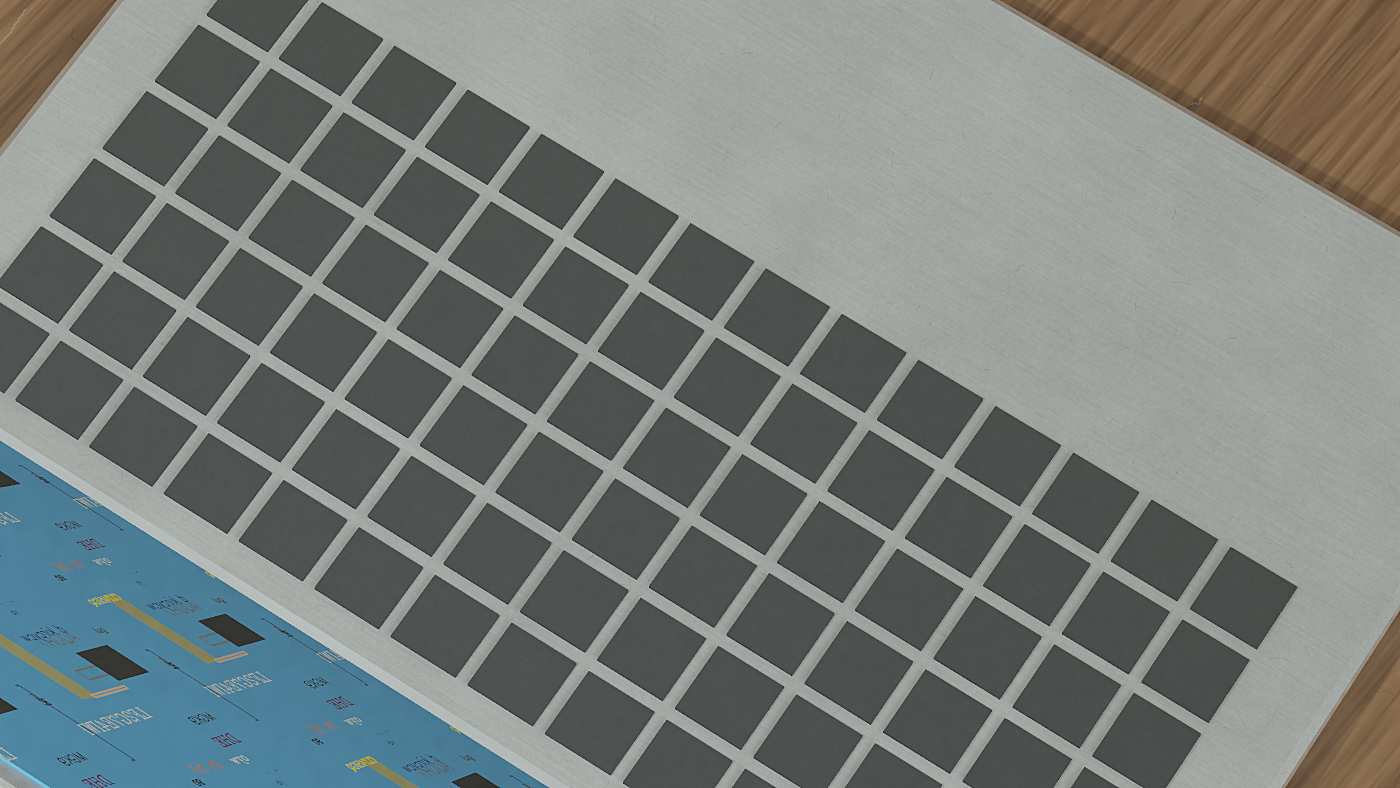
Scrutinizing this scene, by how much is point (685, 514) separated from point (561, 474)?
0.03m

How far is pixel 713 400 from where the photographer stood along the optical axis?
3.481 ft

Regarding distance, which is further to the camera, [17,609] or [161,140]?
[161,140]

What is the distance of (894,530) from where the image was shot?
3.448 ft

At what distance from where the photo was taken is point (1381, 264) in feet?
3.52

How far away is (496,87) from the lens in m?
1.09

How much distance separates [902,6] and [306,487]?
0.549ft

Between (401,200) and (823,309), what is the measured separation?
0.09m

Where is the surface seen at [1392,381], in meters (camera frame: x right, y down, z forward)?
(0.144, -0.003, 1.064)

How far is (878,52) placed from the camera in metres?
1.09

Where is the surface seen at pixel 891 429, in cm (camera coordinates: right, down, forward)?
(4.0, 0.7, 106.0)

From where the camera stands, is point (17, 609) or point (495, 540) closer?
point (17, 609)

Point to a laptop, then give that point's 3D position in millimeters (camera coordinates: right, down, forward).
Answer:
[673,407], at (-6, 3, 1062)

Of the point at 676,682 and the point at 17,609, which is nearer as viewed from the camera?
the point at 17,609

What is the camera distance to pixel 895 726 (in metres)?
1.03

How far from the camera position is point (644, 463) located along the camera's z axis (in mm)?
1056

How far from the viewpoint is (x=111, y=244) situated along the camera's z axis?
1.07m

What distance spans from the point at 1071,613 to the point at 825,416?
0.217ft
